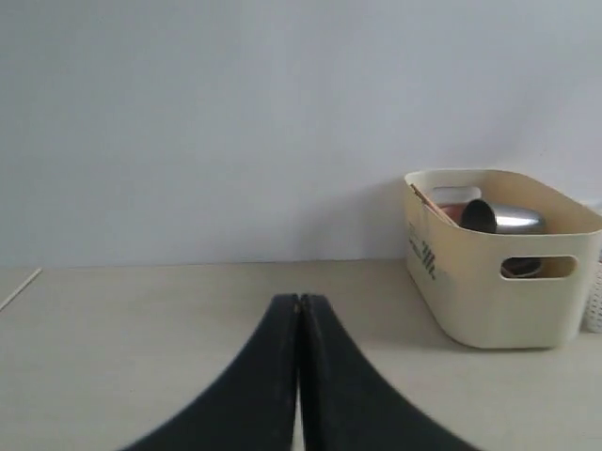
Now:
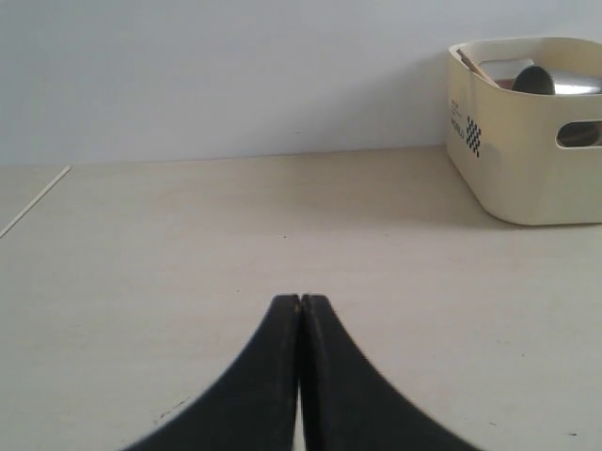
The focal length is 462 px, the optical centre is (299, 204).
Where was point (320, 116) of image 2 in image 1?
[288, 230]
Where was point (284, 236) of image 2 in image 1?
hidden
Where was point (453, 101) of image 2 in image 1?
[410, 223]
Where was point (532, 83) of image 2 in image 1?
[477, 218]
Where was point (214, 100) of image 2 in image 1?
[189, 213]
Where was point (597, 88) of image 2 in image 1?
[535, 221]
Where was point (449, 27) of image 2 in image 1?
[404, 158]
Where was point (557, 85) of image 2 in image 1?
[499, 217]
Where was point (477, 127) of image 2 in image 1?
[431, 252]
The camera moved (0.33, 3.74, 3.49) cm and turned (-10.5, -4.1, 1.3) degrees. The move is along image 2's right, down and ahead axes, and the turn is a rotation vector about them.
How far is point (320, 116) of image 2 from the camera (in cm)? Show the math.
Match in image 1: (288, 230)
Lens distortion: small
Corrected for the turn = (288, 230) rotated by (10.5, 4.1, -1.3) degrees = (321, 145)
Disparity in y = 145 − 116 = 29 px
Pixels from centre = 145 − 204 = -59 px
Depth = (focal length × move down − pixels from centre × move ahead) ÷ disparity = (462 × 3.74 − (-59) × 3.49) ÷ 29 = (1727.88 − (-205.91)) ÷ 29 = 1933.79 ÷ 29 = 66.7 cm
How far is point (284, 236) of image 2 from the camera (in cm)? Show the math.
Match in image 1: hidden, so can't triangulate
Depth by eye ≈ 50.1 cm
